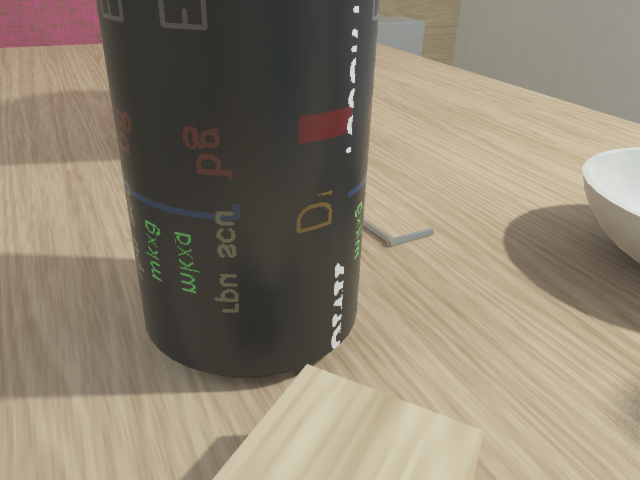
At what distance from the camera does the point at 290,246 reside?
0.156 m

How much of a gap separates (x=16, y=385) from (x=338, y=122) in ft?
0.433

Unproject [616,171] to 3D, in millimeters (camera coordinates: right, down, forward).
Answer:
(154, -36, 287)

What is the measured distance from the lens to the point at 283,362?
0.176m

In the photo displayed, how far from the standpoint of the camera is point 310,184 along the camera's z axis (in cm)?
15.0

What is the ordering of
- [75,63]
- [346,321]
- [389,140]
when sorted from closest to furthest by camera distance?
[346,321] < [389,140] < [75,63]

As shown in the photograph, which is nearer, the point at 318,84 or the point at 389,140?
the point at 318,84

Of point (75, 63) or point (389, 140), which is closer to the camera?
point (389, 140)

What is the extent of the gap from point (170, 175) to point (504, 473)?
122 mm

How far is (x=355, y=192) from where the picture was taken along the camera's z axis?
0.168 meters

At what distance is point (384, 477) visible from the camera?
12.0 cm

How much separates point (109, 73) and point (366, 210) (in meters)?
0.174

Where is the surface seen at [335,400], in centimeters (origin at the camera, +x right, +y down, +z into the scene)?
(0.4, 4.1, 14.0)

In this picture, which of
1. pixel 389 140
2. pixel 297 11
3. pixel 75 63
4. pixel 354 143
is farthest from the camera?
pixel 75 63

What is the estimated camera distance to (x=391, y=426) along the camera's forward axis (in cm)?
13.3

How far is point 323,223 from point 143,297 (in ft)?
0.225

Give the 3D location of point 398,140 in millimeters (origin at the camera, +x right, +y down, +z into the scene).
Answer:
(58, -73, 408)

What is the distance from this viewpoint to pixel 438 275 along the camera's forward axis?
24.3 centimetres

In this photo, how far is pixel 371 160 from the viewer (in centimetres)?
36.9

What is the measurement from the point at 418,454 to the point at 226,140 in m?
0.088

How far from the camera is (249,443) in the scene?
127mm

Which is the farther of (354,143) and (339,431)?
(354,143)

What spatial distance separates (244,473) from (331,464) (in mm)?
19
